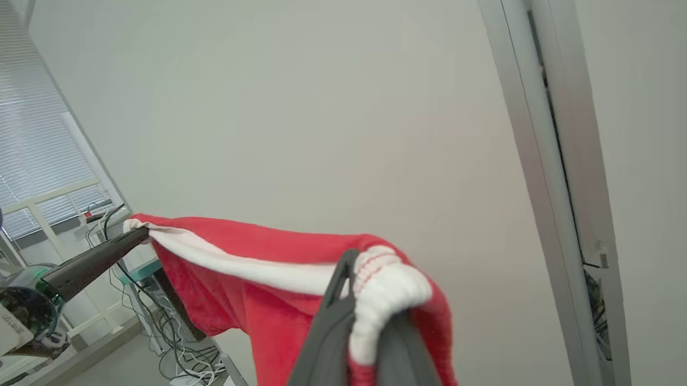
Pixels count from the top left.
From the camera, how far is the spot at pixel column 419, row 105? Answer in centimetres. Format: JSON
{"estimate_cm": 38.1}
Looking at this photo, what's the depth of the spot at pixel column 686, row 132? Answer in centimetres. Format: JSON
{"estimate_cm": 24.8}
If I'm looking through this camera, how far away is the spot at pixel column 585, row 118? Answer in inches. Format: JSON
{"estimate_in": 11.4}
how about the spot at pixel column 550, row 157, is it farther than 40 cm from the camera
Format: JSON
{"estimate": false}
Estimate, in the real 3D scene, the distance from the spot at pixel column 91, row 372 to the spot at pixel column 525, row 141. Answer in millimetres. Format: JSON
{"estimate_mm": 2552}
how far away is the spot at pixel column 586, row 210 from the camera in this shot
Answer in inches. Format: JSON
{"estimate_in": 12.1}
